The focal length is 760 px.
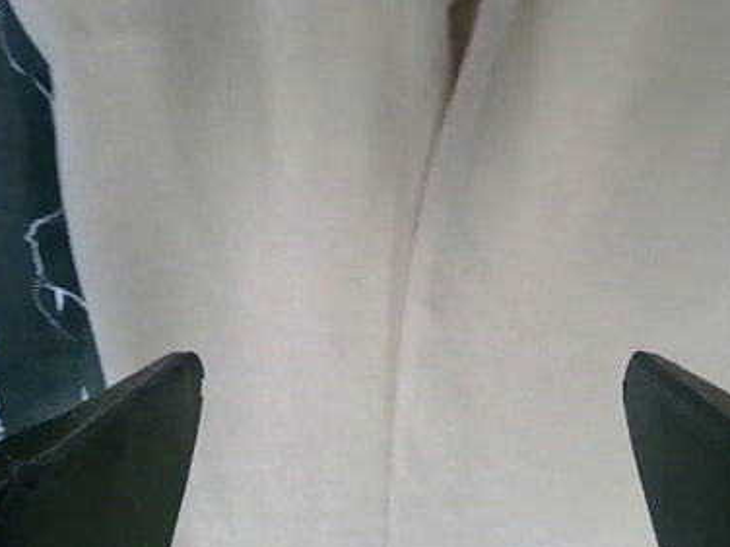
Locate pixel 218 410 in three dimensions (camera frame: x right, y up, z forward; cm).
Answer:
(-4.8, -4.5, 25.6)

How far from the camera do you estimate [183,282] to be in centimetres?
23.0

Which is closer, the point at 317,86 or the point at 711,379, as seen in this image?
the point at 317,86

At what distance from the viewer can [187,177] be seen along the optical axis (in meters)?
0.206

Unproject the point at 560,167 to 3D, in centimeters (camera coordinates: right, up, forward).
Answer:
(5.0, 2.7, 19.1)

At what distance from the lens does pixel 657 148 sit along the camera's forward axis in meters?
0.186

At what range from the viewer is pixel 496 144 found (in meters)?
0.188

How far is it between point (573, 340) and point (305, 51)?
4.35 inches

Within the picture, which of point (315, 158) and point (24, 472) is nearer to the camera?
point (24, 472)

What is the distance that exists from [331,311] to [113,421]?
0.377 feet

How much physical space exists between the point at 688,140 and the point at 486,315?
7.2 cm

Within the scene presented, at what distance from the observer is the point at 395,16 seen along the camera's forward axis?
0.595 ft

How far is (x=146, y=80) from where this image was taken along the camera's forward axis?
19.4 centimetres

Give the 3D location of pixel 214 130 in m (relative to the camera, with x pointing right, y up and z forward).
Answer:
(-0.038, 0.036, 0.197)

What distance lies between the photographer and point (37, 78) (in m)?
0.212

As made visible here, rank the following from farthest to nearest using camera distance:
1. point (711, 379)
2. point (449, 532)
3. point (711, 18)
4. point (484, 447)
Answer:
point (449, 532) > point (484, 447) > point (711, 379) > point (711, 18)

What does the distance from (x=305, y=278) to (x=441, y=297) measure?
0.039 meters

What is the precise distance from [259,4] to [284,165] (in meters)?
0.040

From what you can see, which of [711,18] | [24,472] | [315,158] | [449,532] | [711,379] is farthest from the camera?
[449,532]

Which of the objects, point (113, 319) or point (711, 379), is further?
point (113, 319)

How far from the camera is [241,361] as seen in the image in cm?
24.2

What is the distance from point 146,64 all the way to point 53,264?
0.272 ft

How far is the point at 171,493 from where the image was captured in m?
0.135
